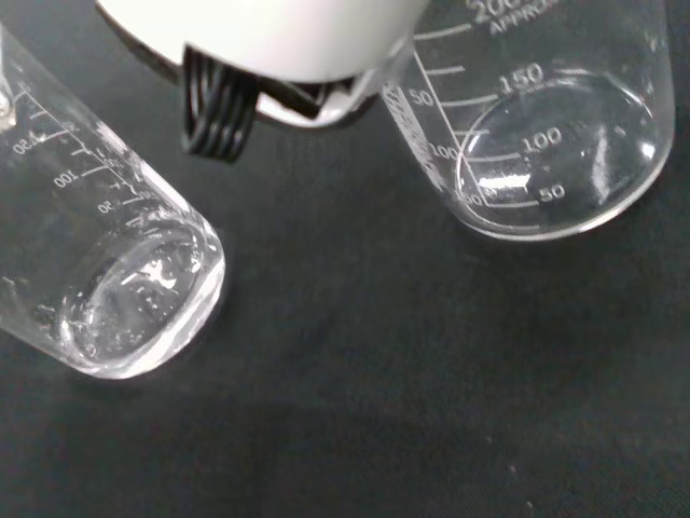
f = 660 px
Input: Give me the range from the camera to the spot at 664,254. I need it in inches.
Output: 6.2
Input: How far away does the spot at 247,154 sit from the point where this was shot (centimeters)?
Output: 25.0
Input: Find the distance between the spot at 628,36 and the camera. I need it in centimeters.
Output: 13.1
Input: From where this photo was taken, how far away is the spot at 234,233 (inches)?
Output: 9.0
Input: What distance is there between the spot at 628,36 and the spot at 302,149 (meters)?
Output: 0.129
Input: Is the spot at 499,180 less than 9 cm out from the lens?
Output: No.
